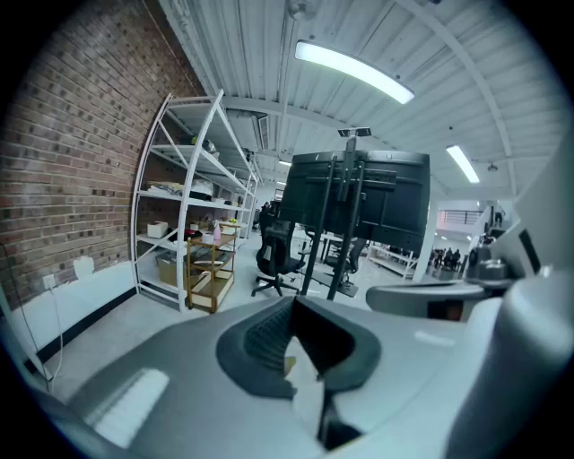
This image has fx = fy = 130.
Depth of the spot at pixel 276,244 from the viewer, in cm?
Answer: The spot at pixel 276,244 sits about 146.2 cm away.
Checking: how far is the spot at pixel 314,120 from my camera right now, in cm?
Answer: 183.9 cm from the camera.
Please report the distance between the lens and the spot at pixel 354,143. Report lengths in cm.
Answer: Somewhere near 82.7 cm.
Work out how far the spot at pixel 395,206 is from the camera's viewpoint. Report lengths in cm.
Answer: The camera is 73.5 cm from the spot at pixel 395,206.
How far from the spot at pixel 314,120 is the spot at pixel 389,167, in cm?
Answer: Close to 174.5 cm.
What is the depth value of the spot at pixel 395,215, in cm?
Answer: Close to 72.8 cm.
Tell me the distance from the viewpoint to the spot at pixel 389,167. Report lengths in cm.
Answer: Somewhere near 76.7 cm.
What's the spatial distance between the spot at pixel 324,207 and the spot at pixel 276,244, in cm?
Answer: Best guess: 74.0 cm.
